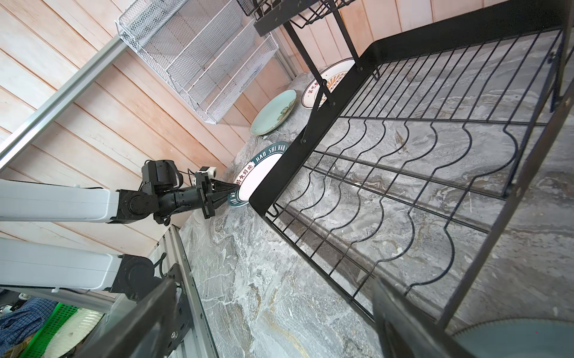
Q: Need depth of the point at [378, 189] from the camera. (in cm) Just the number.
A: 29.8
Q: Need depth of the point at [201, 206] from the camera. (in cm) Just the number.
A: 49.5
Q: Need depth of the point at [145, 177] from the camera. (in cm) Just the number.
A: 47.5
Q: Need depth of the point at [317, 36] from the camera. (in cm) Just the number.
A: 64.5
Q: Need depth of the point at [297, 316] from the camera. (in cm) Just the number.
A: 26.9
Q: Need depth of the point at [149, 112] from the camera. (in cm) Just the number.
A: 62.2
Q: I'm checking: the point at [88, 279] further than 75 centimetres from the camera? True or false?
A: False.
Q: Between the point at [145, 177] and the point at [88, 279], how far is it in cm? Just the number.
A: 21.1
